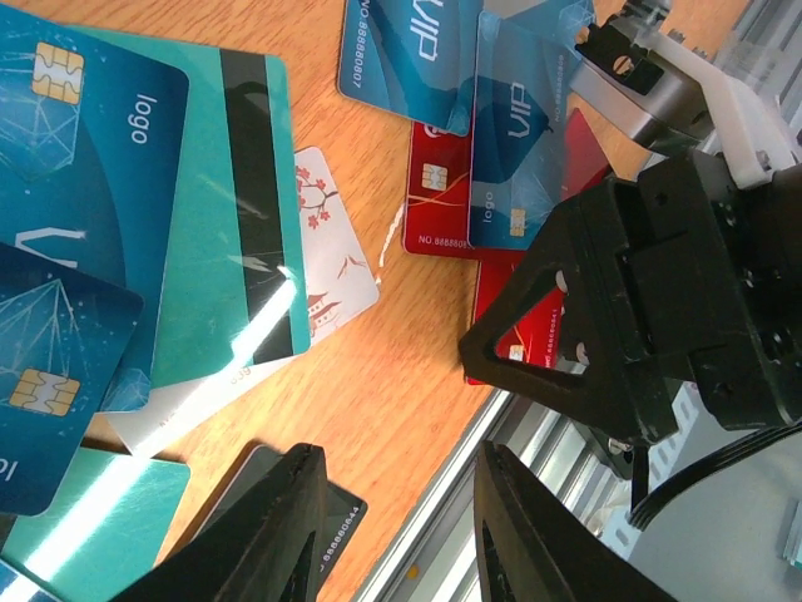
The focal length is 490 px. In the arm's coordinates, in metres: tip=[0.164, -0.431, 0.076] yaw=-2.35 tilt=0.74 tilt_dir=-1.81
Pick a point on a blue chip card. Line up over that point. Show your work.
Blue chip card: at (68, 322)
Where the gripper would land: (267, 391)
Offset right in the image ≈ -0.050 m
Offset up in the image ≈ 0.025 m
Image right, in the arm's axes = (cos(yaw), sin(yaw)) = (cos(-2.35), sin(-2.35)) = (-0.703, -0.711)
Image up, in the arm's axes = (-sin(yaw), cos(yaw)) = (0.711, -0.703)
Move = offset right * image right + offset up * image up = -0.050 * (-0.703, -0.711) + 0.025 * (0.711, -0.703) = (0.053, 0.018) m
Target = tip + move = (0.164, -0.431) + (0.053, 0.018) = (0.217, -0.413) m
Length of the move = sqrt(0.053^2 + 0.018^2) = 0.056 m
Lined up before the move (within 0.02 m)? 0.056 >= 0.02, so no
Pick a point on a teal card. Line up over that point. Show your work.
Teal card: at (98, 538)
Where the gripper would land: (267, 391)
Offset right in the image ≈ -0.046 m
Offset up in the image ≈ -0.030 m
Image right, in the arm's axes = (cos(yaw), sin(yaw)) = (cos(-2.35), sin(-2.35)) = (-0.703, -0.711)
Image up, in the arm's axes = (-sin(yaw), cos(yaw)) = (0.711, -0.703)
Move = offset right * image right + offset up * image up = -0.046 * (-0.703, -0.711) + (-0.030) * (0.711, -0.703) = (0.011, 0.054) m
Target = tip + move = (0.164, -0.431) + (0.011, 0.054) = (0.175, -0.377) m
Length of the move = sqrt(0.011^2 + 0.054^2) = 0.055 m
Lined up before the move (within 0.02 m)? 0.055 >= 0.02, so no
